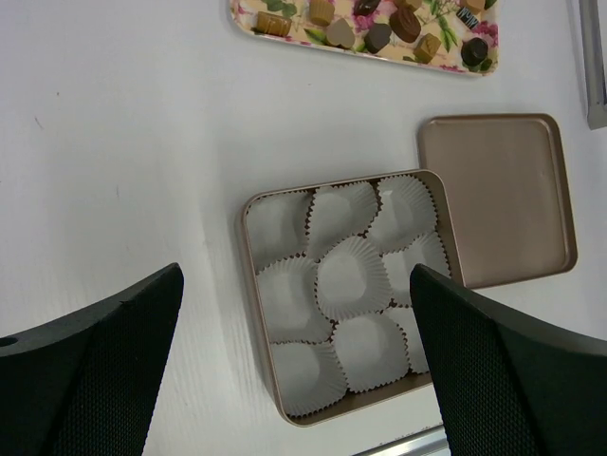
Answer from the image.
<question>the spot where the flowered tray seen at x=437, y=16 is: what camera-relative move (left/right, up/down, forward/back) gets the white paper cup seen at x=308, y=372 there? Measure in cm.</question>
<answer>Right by 14.2 cm, up by 35.8 cm and forward by 7.6 cm</answer>
<question>Which horizontal direction in the frame leads the white paper cup to the lid?</question>
<answer>Right</answer>
<question>To head to the white paper cup, should the lid move down or up in the image?</question>
<answer>Down</answer>
